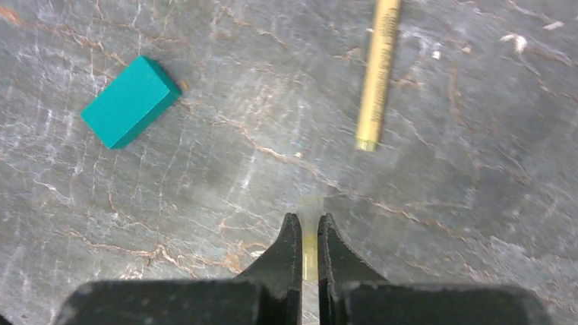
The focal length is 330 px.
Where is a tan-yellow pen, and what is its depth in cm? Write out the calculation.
Position in the image: (377, 72)
Edges: (365, 72), (389, 76)
Apparent size = √((389 - 365)² + (76 - 72)²) = 24 px
True size ≈ 1.2 cm
Distance = focal length × true size / apparent size = 330 × 1.2 / 24 = 16.5 cm
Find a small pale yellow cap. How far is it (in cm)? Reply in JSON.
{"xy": [308, 209], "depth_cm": 18.9}
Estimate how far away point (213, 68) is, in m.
0.181
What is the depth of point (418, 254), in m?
0.188
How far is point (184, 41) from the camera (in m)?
0.180
